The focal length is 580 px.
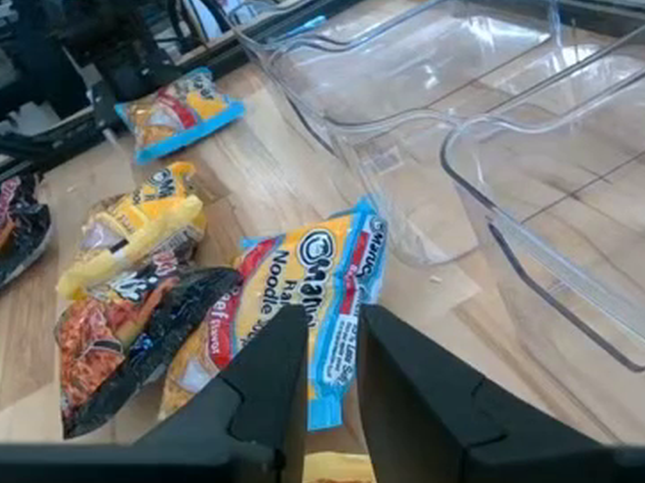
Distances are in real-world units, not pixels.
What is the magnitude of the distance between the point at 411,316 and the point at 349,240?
0.176 ft

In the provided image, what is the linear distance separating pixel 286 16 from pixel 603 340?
2.094ft

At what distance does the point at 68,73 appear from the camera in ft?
3.258

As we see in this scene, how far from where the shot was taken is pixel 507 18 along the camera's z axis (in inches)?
20.27

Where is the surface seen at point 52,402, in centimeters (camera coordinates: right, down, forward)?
(-17.5, 10.5, 36.0)

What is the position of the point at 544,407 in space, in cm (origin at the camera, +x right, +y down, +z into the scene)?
(9.5, 7.1, 25.3)

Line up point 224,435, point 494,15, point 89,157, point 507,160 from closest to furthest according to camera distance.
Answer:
point 224,435, point 507,160, point 494,15, point 89,157

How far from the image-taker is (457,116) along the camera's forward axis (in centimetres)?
44.9

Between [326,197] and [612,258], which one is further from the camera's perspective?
[326,197]

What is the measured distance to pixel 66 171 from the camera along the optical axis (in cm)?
68.1

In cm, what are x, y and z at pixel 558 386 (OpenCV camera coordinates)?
(10.3, 6.3, 25.8)

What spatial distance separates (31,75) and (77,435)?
3.069ft

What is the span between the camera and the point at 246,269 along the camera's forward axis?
13.15 inches

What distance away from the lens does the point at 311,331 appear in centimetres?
29.0

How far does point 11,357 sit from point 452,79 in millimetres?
421

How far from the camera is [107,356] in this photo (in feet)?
1.040

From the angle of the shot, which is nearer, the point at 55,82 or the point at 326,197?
the point at 326,197

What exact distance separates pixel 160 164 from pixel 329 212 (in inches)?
9.97

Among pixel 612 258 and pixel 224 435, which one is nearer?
pixel 224 435

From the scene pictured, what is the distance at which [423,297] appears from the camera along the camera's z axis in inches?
12.77

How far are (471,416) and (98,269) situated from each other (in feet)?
1.283

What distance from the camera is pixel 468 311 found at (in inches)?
12.05

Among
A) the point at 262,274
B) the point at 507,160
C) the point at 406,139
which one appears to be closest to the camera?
the point at 262,274
